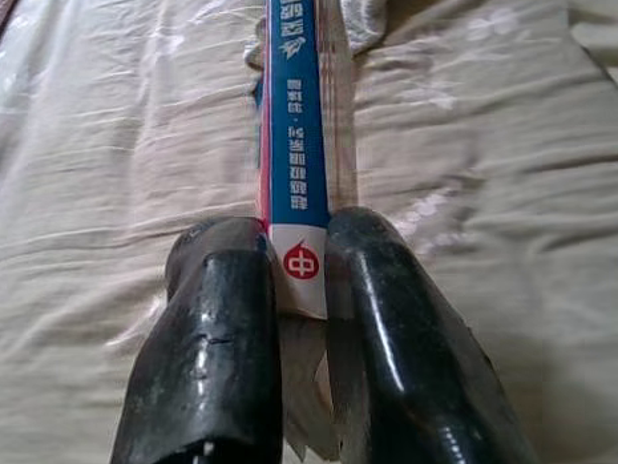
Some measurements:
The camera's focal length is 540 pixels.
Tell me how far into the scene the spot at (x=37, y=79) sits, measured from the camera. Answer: 65.0 cm
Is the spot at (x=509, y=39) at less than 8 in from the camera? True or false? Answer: false
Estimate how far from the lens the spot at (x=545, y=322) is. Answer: 31.1 cm
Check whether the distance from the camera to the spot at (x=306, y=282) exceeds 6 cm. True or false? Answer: true
